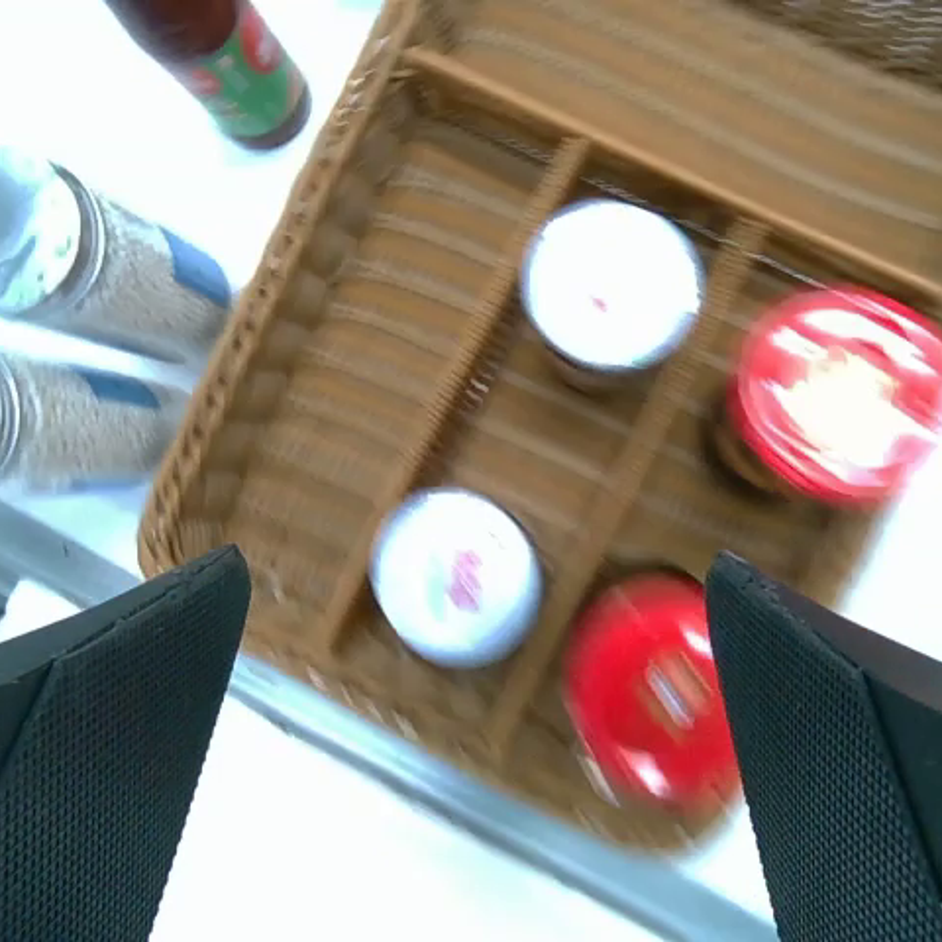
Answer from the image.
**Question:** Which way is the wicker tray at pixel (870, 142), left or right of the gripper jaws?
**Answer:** right

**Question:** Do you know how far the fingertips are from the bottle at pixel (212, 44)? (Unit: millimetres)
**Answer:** 290 millimeters

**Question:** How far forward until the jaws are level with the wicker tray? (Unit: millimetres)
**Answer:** 278 millimeters

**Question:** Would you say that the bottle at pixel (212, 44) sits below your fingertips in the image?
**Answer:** no

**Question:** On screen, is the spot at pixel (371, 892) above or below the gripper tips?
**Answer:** below

